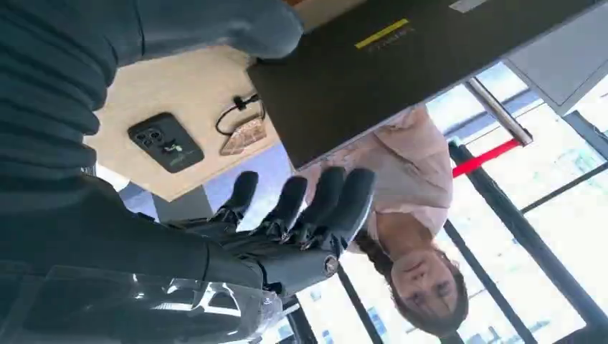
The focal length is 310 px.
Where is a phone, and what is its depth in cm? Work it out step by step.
Pixel: (164, 142)
Edge pixels: (150, 156), (184, 128)
Apparent size = sqrt((184 - 150)^2 + (156 - 128)^2) = 44 px
Real size ≈ 7.8 cm
Distance = focal length * real size / apparent size = 310 * 7.8 / 44 = 55.0 cm
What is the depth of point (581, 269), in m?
3.129
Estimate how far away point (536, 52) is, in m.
0.613
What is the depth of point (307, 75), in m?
0.408
